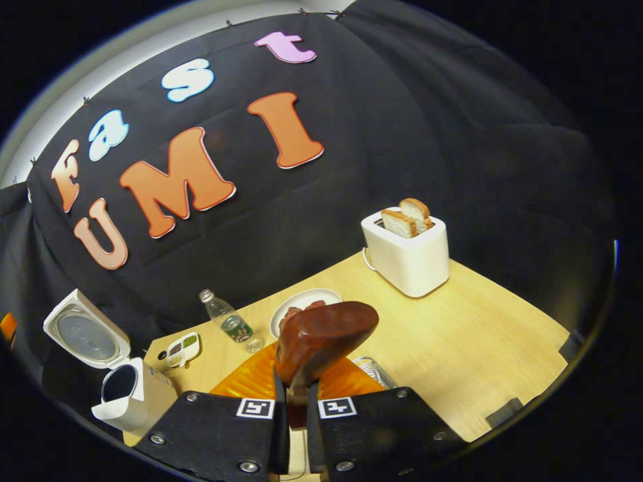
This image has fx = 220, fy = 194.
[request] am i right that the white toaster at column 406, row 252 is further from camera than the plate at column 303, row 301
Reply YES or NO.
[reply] NO
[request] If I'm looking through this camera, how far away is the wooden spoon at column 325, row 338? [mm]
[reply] about 70 millimeters
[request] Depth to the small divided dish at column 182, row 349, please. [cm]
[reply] about 53.2 centimeters
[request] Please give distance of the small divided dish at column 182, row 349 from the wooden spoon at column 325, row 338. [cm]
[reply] about 75.7 centimeters
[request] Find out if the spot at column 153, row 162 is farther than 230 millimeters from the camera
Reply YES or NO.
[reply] YES
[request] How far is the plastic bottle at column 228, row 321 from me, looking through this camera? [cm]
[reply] about 41.7 centimeters
